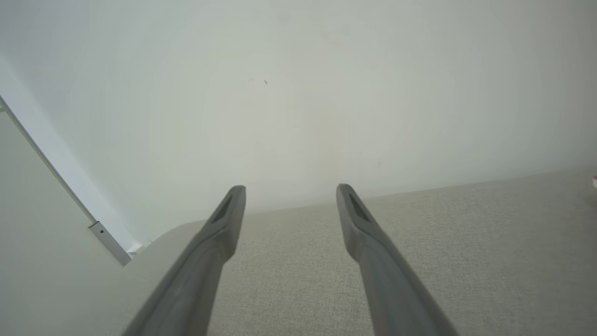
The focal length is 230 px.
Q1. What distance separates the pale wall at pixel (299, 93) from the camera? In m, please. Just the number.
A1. 0.492

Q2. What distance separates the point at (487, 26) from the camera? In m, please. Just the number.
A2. 0.344

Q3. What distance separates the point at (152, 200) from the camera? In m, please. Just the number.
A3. 0.841

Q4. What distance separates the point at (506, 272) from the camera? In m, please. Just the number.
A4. 0.186

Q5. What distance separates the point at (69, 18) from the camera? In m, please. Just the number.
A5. 0.599

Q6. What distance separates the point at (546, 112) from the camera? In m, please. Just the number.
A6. 0.363

